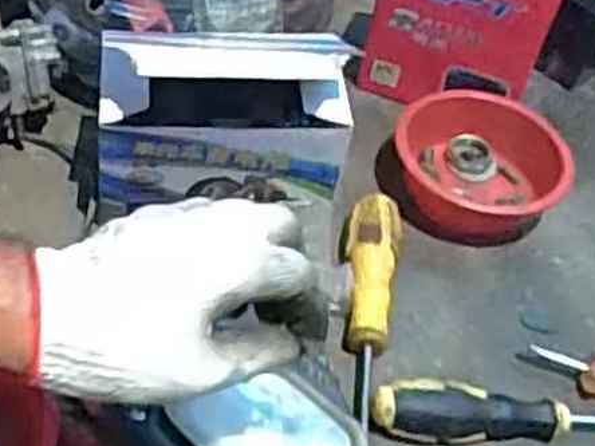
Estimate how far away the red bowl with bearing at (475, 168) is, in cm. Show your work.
Endpoints: (377, 167), (575, 167)
True span ≈ 14.1 cm
Span in the image = 575 - 377 = 198 px
Focal length ≈ 930 px
Distance = focal length × true span / span in the image = 930 × 14.1 / 198 = 66.2 cm
